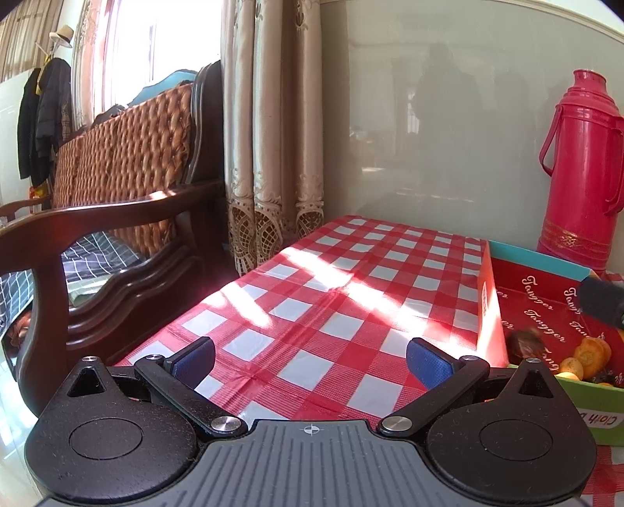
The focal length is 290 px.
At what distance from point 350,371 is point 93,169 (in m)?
1.272

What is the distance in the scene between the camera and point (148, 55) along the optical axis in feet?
2.990

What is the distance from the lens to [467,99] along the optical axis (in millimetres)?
443

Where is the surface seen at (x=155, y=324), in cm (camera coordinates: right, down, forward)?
(-34.3, 12.0, 56.5)

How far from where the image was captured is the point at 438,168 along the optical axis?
527mm

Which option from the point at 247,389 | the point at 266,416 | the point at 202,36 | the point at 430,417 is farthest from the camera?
the point at 202,36

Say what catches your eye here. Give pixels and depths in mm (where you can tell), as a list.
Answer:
- wooden sofa (117,234)
- box (490,296)
- dark fruit (525,345): 217 mm

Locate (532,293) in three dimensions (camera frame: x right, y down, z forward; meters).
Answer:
(0.288, 0.031, 0.299)

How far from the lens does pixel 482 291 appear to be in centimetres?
26.1

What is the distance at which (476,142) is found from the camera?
46.8 centimetres

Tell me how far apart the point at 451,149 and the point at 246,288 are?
0.473m

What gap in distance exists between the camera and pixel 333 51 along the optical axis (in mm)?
525

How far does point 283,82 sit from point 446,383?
604mm

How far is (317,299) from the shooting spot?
11.90 inches

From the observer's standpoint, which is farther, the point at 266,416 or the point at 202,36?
the point at 202,36

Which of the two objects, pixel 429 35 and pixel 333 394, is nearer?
pixel 333 394

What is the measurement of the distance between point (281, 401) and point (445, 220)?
517 millimetres

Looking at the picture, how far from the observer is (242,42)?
1.483ft
